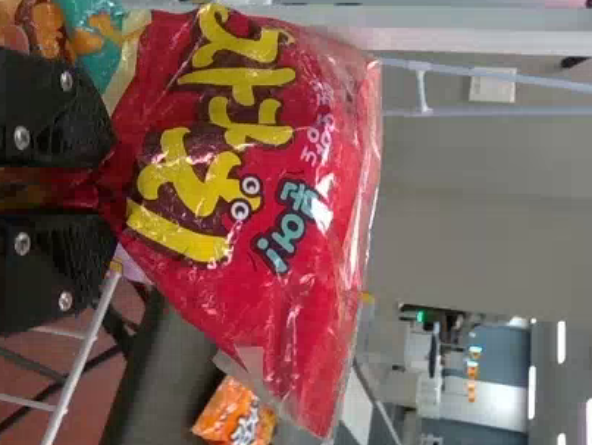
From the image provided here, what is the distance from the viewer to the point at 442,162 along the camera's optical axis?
4.685 feet

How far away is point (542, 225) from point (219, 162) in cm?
140.2

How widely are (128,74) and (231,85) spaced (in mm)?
30

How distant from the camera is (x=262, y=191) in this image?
0.156 metres

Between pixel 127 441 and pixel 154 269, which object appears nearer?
pixel 154 269

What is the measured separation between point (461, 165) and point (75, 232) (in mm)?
1357

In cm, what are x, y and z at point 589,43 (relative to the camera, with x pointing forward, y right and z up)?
(24.2, 12.8, 7.8)

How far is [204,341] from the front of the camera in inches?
37.09

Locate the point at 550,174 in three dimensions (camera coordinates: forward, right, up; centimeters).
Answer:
(133.4, 59.8, 11.4)

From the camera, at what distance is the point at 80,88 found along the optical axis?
139 millimetres

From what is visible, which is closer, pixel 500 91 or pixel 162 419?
pixel 162 419

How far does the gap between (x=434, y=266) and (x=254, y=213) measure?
157.9cm

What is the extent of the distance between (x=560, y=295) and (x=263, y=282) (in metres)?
1.636

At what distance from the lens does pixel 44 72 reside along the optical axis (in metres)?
0.129

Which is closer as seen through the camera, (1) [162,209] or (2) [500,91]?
(1) [162,209]

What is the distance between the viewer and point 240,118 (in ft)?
0.524

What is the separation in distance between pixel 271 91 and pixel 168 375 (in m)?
0.751

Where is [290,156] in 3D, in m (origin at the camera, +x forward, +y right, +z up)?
(0.159, -0.002, 0.018)

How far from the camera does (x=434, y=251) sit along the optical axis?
1.620 m

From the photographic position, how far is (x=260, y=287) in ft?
0.518

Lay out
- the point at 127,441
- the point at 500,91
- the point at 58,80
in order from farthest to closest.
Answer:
the point at 500,91 → the point at 127,441 → the point at 58,80

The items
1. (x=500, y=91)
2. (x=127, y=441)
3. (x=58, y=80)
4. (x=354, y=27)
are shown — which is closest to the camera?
(x=58, y=80)

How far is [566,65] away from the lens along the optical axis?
1.457 meters
